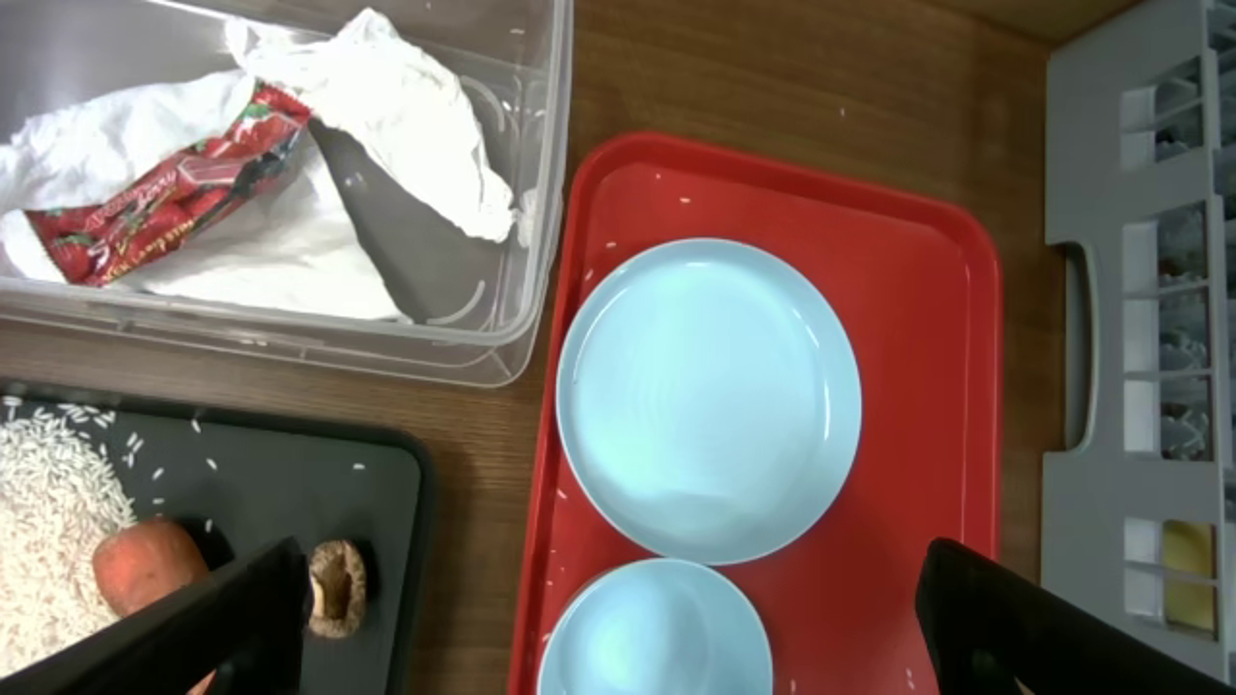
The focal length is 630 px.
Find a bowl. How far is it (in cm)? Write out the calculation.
Position in the image: (659, 634)
Edge pixels: (557, 626), (761, 626)
Apparent span = 761 − 557 = 204 px
Actual span ≈ 10.7 cm
Depth = focal length × actual span / apparent span = 630 × 10.7 / 204 = 33.0 cm
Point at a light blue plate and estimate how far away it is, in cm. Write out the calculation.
Position in the image: (709, 394)
Edge pixels: (708, 240), (708, 562)
Apparent span = 562 − 240 = 322 px
Actual span ≈ 18.4 cm
Depth = focal length × actual span / apparent span = 630 × 18.4 / 322 = 36.0 cm
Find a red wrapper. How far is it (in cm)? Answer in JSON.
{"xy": [105, 238], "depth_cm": 27.6}
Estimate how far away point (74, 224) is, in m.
0.278
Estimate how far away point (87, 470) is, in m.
0.295
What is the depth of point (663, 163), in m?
0.384
